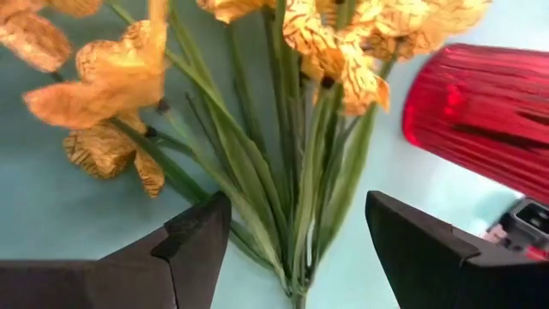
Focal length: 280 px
Is the spot at pixel (304, 112) nearer to the camera than the spot at pixel (491, 40), or the other way round?
Answer: spot at pixel (304, 112)
Estimate the camera's range to the spot at pixel (529, 169). [centimeters] Just the number.
Answer: 10.9
What distance is the spot at pixel (259, 283) from the camera at? [centimeters] Just the number.
Answer: 16.2
Estimate depth: the spot at pixel (462, 87). [centimeters] Just the number.
Answer: 13.0
